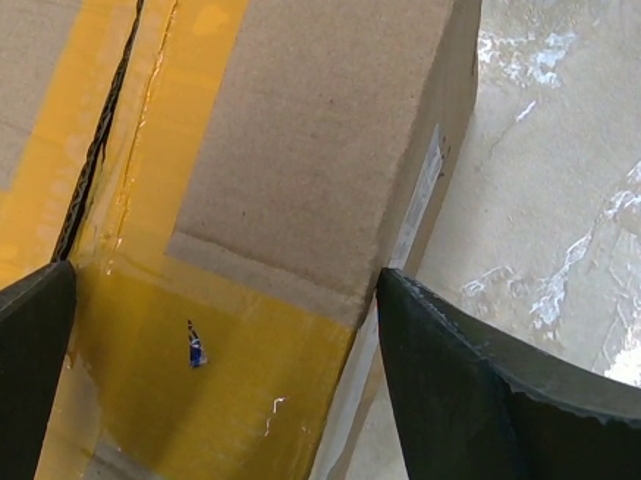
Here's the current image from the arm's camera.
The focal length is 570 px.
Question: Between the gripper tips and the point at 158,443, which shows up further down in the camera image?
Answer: the point at 158,443

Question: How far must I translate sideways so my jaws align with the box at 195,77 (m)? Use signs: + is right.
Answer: -0.006

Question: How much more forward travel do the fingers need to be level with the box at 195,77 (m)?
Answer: 0.030

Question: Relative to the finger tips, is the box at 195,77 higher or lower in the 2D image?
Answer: higher

